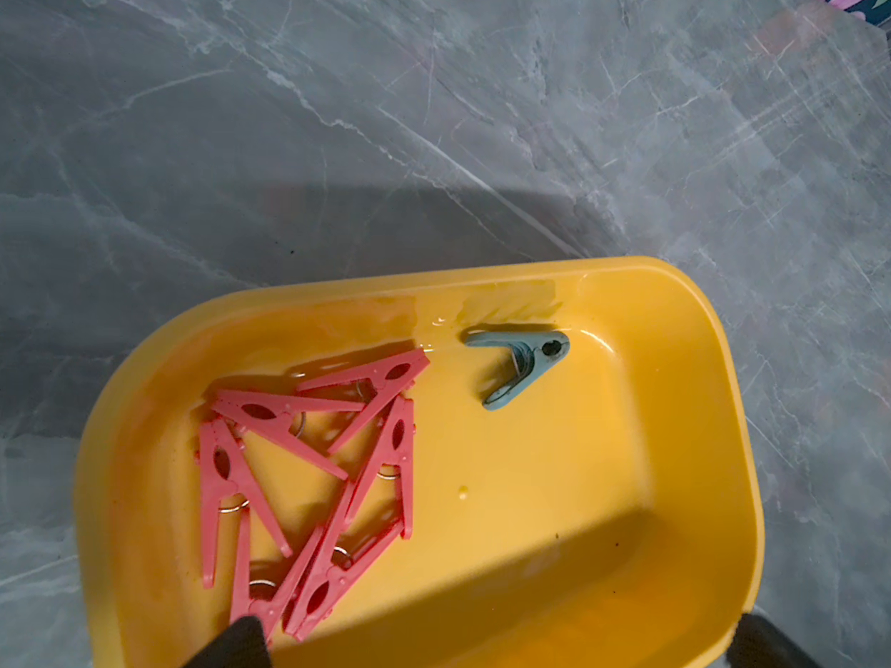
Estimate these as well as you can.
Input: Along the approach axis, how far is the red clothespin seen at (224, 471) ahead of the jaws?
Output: ~7.9cm
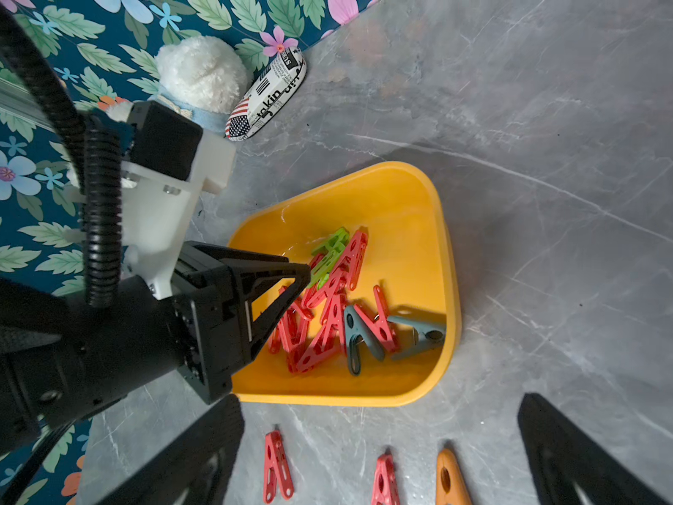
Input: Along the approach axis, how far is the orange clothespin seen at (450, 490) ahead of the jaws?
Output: ~4.5cm
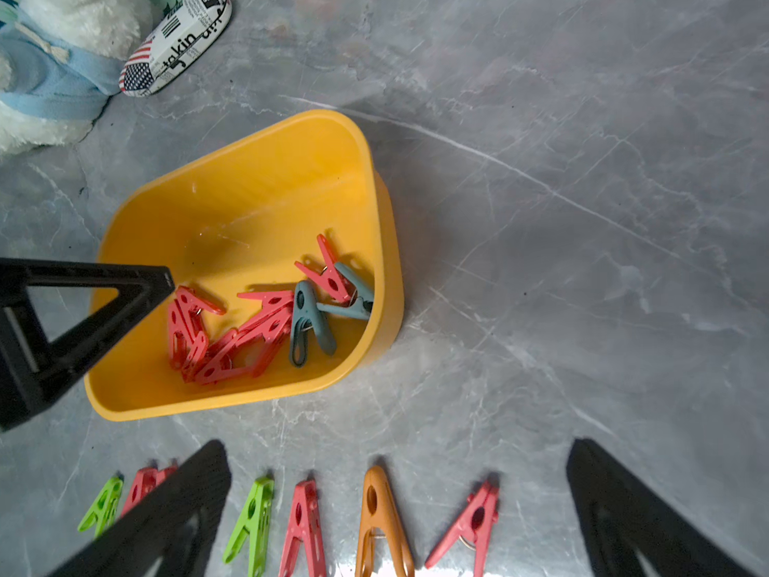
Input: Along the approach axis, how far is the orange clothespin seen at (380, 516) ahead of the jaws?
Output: ~5.7cm
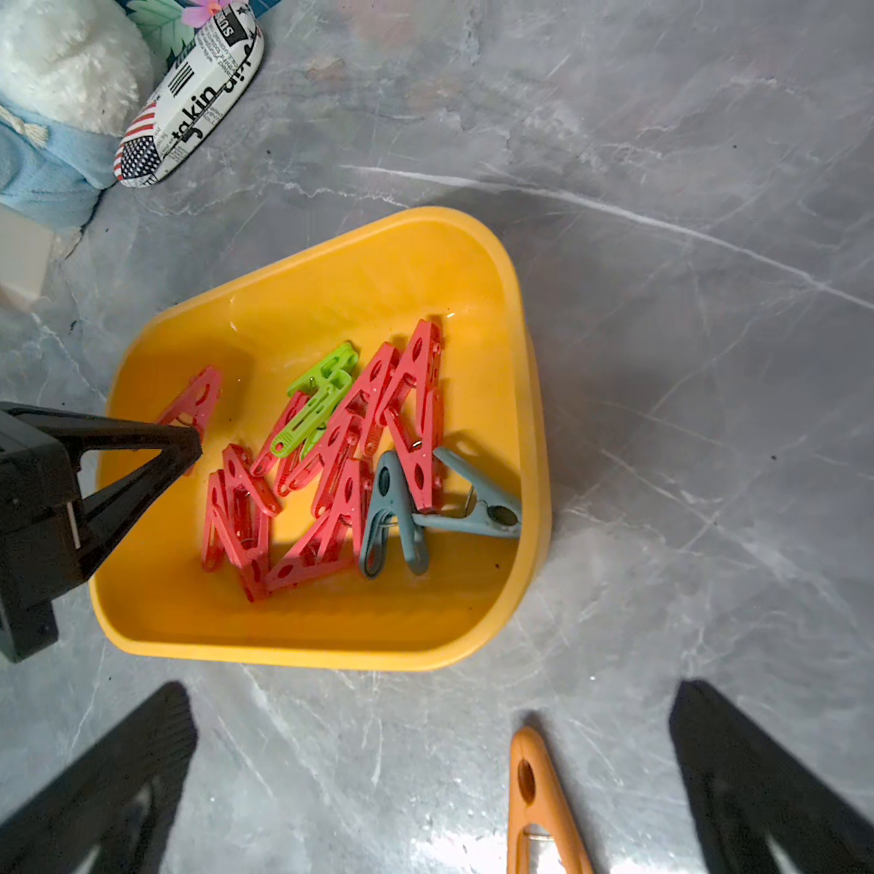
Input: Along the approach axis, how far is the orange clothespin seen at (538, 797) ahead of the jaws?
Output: ~4.6cm
